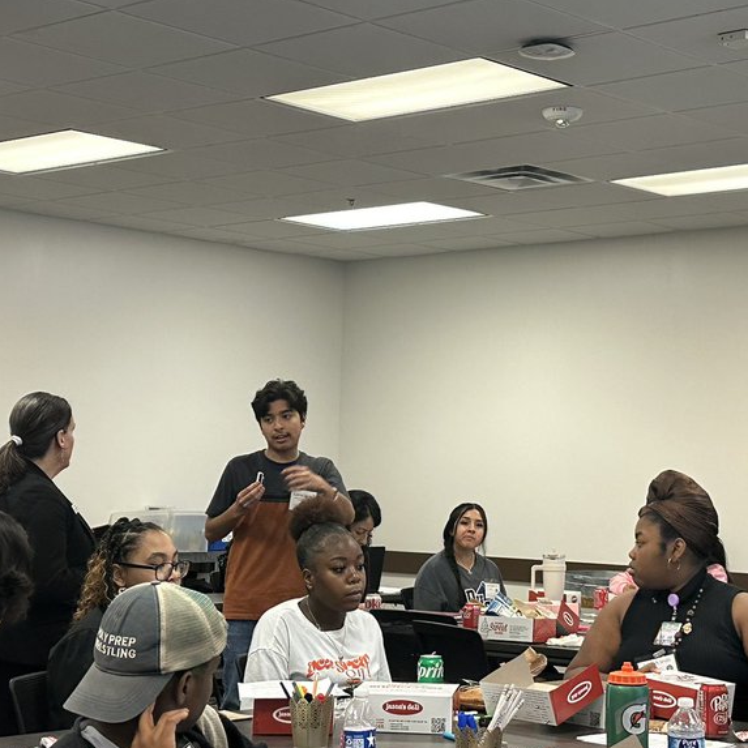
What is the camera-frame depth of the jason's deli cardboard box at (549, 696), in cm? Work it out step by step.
Edges: (482, 680), (594, 703)
Actual size across the line of sight ≈ 28.8 cm
Size in pixels = sqrt((594 - 482)^2 + (703 - 680)^2) = 114 px
Focal length ≈ 1500 px
Distance from the camera = focal length * actual size / size in pixels = 1500 * 28.8 / 114 = 378.9 cm
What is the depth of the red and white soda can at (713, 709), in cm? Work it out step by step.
Edges: (715, 680), (714, 738)
Actual size across the line of sight ≈ 14.1 cm
Size in pixels = sqrt((715 - 714)^2 + (738 - 680)^2) = 58 px
Distance from the camera = focal length * actual size / size in pixels = 1500 * 14.1 / 58 = 364.7 cm
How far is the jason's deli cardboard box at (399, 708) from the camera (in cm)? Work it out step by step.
Edges: (354, 696), (453, 699)
Actual size across the line of sight ≈ 24.5 cm
Size in pixels = sqrt((453 - 354)^2 + (699 - 696)^2) = 99 px
Distance from the camera = focal length * actual size / size in pixels = 1500 * 24.5 / 99 = 371.2 cm
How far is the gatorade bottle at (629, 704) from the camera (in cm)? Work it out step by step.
Edges: (624, 663), (626, 738)
Actual size across the line of sight ≈ 17.2 cm
Size in pixels = sqrt((626 - 624)^2 + (738 - 663)^2) = 75 px
Distance from the camera = focal length * actual size / size in pixels = 1500 * 17.2 / 75 = 344.0 cm
